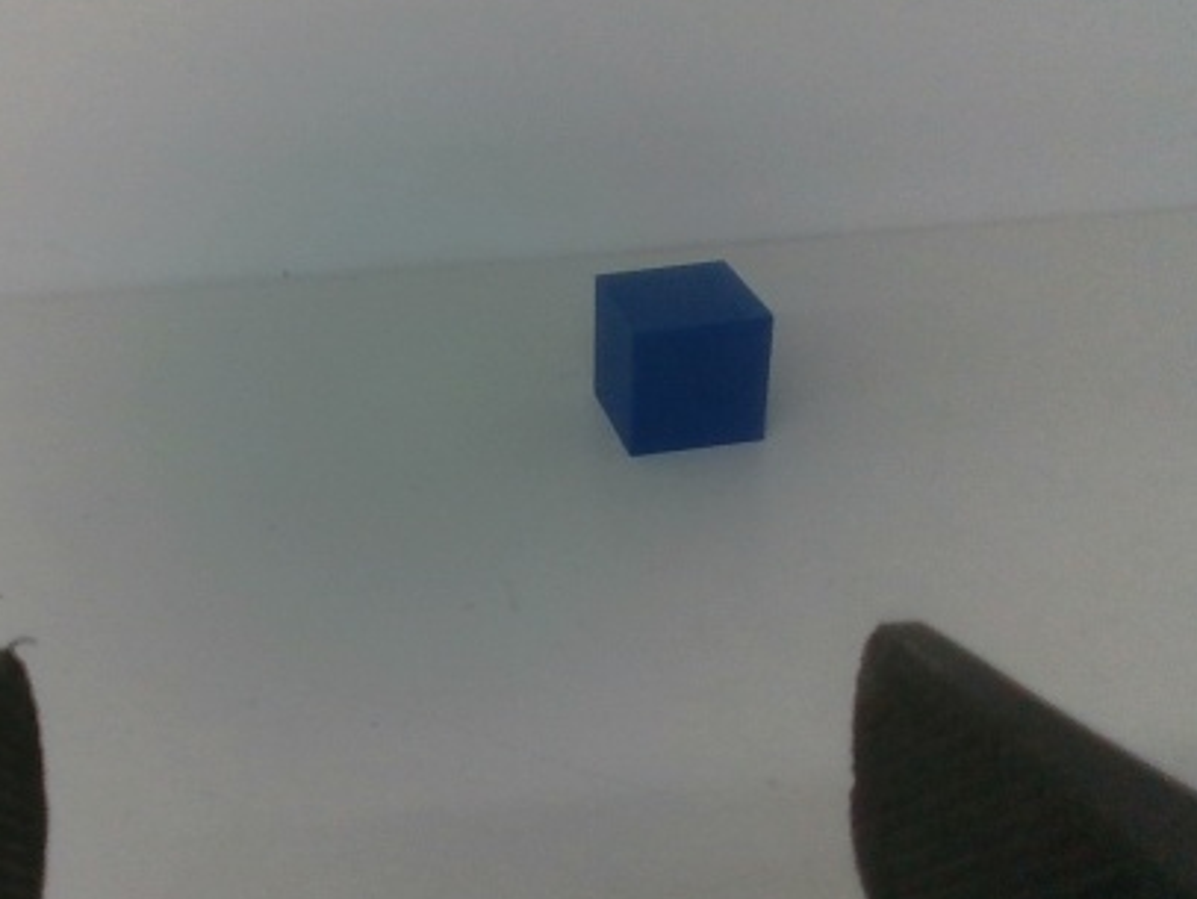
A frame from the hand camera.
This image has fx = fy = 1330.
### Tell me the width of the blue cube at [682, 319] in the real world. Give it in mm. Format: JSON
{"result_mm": 61}

